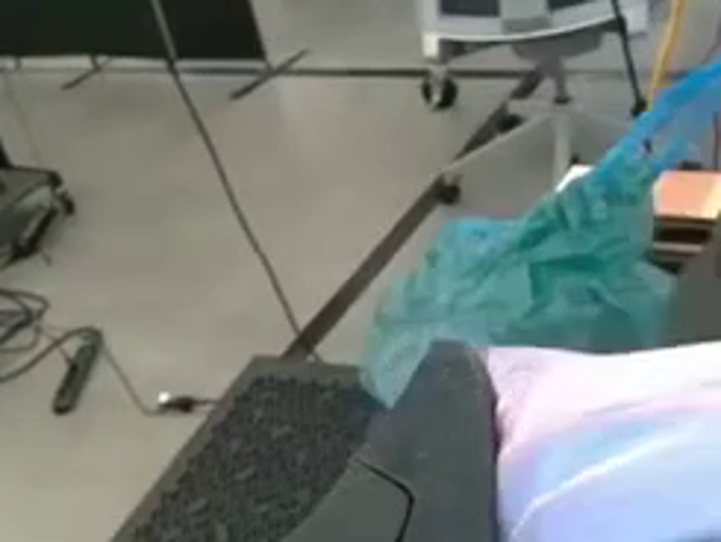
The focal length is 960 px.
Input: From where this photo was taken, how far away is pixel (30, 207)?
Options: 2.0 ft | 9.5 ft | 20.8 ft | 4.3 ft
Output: 9.5 ft
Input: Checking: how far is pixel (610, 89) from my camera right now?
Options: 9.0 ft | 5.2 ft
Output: 9.0 ft
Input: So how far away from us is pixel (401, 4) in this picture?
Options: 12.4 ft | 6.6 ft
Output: 12.4 ft
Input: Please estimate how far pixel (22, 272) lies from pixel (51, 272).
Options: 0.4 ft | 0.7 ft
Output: 0.4 ft
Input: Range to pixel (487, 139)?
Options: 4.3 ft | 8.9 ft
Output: 8.9 ft
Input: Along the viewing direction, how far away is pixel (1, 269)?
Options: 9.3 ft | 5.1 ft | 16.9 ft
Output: 9.3 ft
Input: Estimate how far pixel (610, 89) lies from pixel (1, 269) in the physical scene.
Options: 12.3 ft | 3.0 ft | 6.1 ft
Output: 6.1 ft
